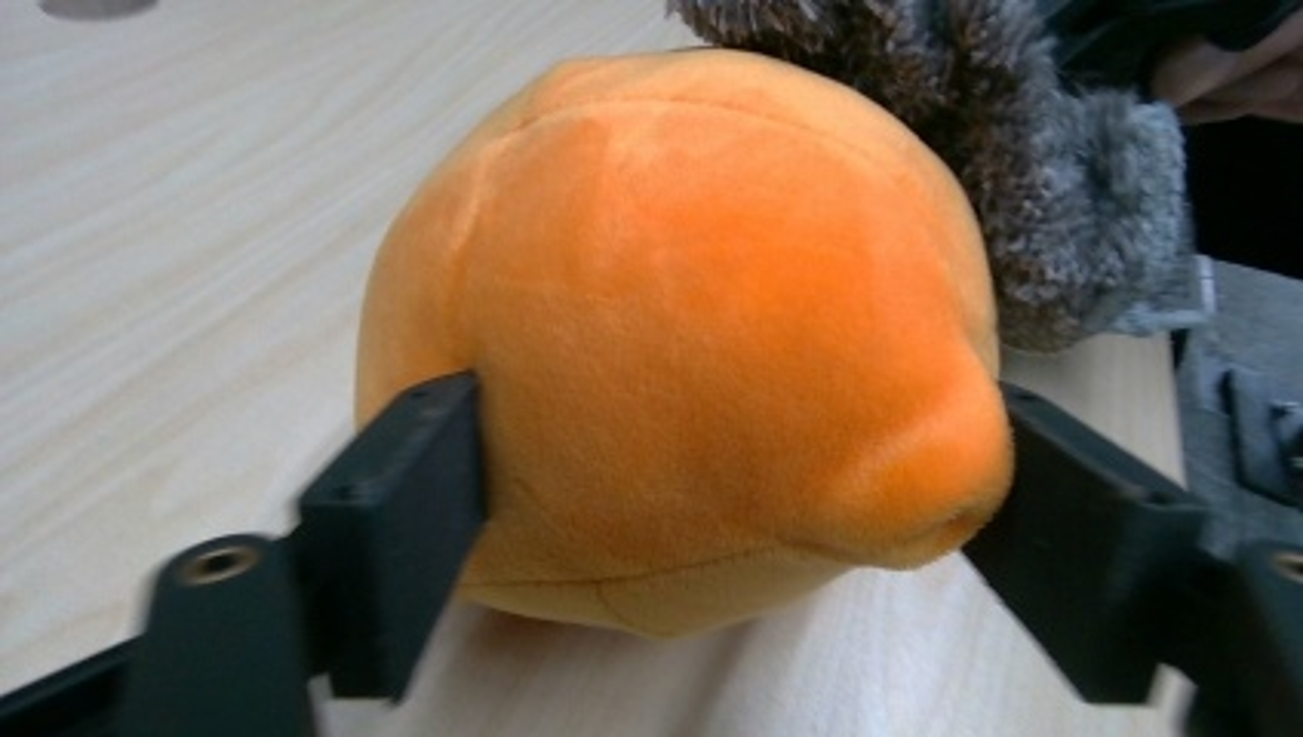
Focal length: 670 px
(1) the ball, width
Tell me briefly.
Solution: The true width of the ball is 9.1cm.
